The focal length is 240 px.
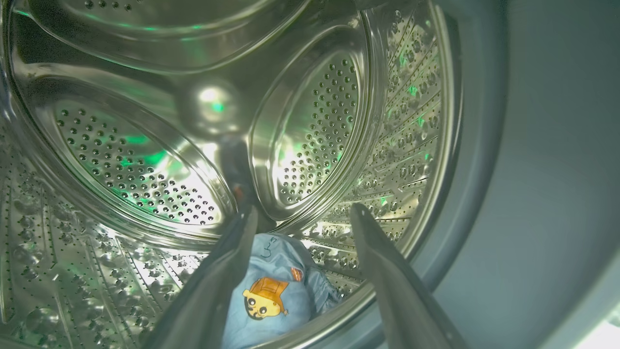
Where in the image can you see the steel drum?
[146,160]

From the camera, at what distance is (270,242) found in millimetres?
288

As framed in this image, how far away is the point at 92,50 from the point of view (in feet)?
0.859

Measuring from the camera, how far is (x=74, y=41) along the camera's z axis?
252 millimetres

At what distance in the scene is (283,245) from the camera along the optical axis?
28.5 centimetres

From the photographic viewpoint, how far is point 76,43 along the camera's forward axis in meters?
0.254

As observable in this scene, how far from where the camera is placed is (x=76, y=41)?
25.3cm

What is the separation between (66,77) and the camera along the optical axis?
0.266m
